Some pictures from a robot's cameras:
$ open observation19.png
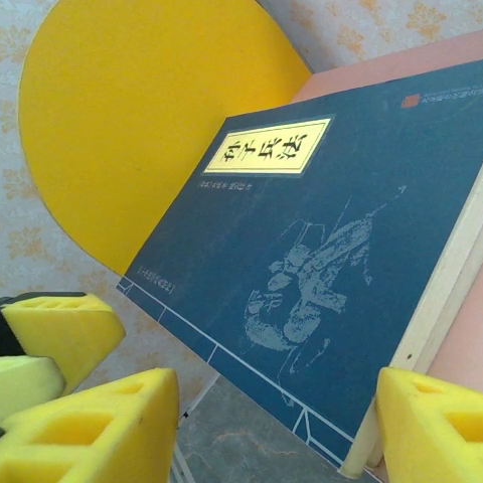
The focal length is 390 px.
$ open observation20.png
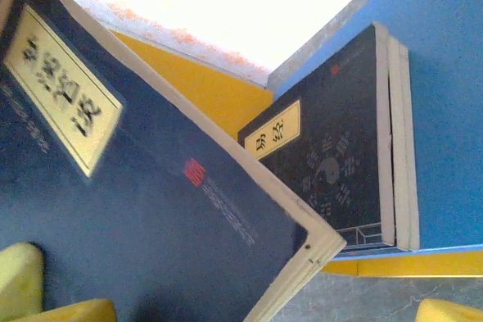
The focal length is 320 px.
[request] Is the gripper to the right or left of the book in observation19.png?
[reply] left
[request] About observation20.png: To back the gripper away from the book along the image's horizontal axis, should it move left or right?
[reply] left
